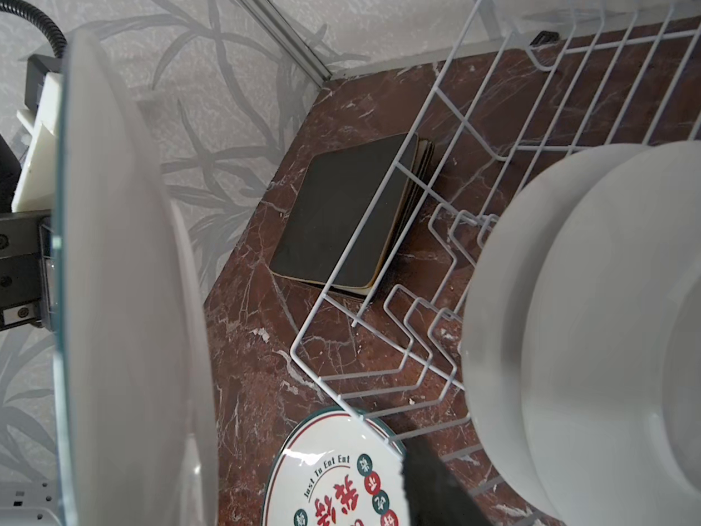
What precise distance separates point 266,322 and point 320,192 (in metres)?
0.21

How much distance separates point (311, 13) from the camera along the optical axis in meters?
0.68

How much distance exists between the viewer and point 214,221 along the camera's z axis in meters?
0.77

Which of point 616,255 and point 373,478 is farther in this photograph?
point 373,478

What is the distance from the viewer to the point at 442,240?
1.465ft

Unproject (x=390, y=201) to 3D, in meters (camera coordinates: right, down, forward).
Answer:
(0.044, -0.070, 0.462)

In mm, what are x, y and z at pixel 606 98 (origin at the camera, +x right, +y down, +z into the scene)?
(244, -151, 404)

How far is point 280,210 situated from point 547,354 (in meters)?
0.57

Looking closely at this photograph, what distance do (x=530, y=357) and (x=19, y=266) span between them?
261 mm

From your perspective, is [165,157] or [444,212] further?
[165,157]

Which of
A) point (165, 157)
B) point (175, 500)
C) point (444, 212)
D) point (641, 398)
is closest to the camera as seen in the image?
point (175, 500)

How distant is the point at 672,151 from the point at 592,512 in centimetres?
15.7

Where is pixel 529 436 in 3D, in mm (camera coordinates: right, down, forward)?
(77, 72, 188)

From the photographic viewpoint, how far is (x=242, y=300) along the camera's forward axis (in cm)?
65.0

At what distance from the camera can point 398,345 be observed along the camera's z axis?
0.42 meters

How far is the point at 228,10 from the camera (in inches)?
26.54

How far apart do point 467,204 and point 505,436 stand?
290 mm

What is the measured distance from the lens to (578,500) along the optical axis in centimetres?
18.8

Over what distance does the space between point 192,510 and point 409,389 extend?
0.33 metres

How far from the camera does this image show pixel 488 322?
0.20 meters

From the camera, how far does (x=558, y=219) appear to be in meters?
0.20

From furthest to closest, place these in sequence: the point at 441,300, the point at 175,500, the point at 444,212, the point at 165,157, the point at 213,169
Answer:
the point at 213,169 > the point at 165,157 > the point at 444,212 > the point at 441,300 > the point at 175,500

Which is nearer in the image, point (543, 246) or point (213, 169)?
point (543, 246)
